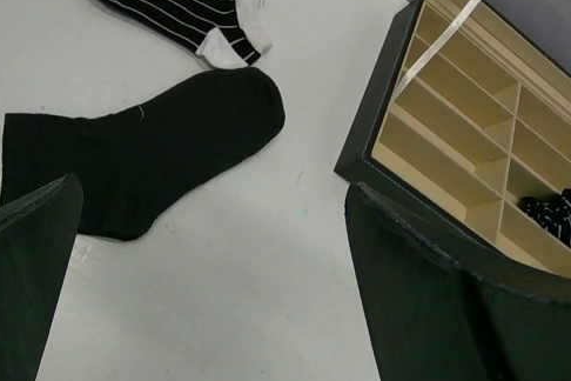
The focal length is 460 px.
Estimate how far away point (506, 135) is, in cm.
52.2
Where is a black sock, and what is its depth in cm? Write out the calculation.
Pixel: (136, 158)
Edges: (1, 191), (278, 132)
Apparent size = √((278 − 1)² + (191 − 132)²) = 283 px
Real size ≈ 23.5 cm
Depth = focal length × real size / apparent size = 460 × 23.5 / 283 = 38.2 cm
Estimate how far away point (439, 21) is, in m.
0.542
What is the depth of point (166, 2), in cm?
42.7
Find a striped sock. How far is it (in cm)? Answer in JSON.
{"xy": [207, 19], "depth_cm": 44.1}
